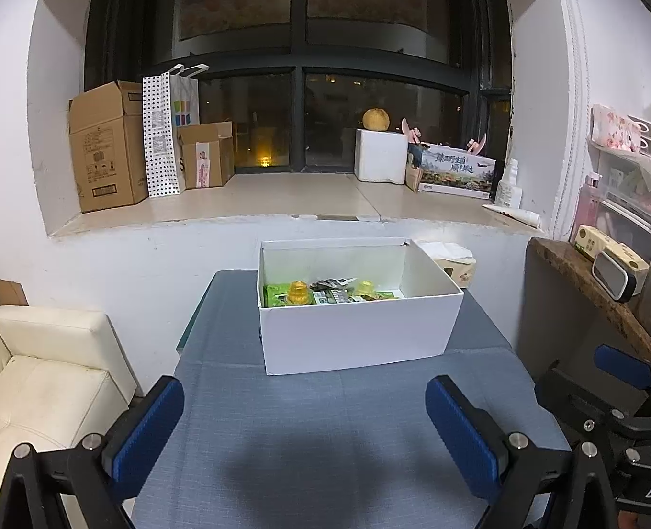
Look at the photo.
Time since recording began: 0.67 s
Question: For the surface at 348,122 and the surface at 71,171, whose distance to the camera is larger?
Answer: surface at 348,122

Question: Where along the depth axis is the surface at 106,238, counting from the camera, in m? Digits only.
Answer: 0.583

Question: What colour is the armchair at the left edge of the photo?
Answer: Cream

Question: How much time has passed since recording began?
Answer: 0.67 s

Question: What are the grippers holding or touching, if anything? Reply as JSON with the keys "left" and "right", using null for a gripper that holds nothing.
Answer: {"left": null, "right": null}

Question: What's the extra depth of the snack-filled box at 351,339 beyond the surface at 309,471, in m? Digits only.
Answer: 0.117

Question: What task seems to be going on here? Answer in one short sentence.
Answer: The robot seems to be packing items into a box or taking them out.

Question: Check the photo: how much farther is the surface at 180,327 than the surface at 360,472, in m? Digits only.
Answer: 0.457

